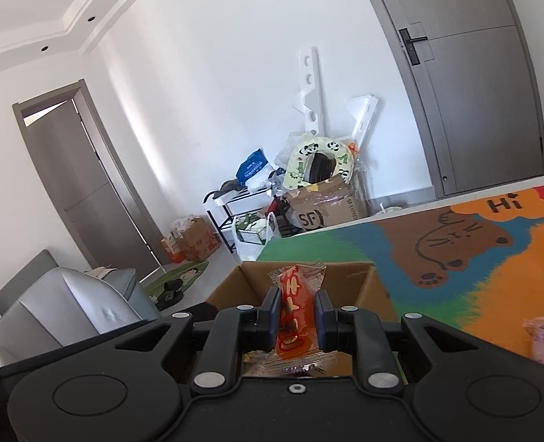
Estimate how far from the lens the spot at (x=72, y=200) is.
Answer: Roughly 85.3 inches.
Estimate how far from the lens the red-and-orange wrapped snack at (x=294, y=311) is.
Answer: Roughly 4.9 inches.
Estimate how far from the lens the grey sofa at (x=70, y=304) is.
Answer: Roughly 26.1 inches.
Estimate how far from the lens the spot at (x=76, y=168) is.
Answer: Roughly 86.8 inches.
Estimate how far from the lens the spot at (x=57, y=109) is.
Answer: Roughly 80.1 inches.
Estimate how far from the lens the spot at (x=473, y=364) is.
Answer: Roughly 2.0 inches.
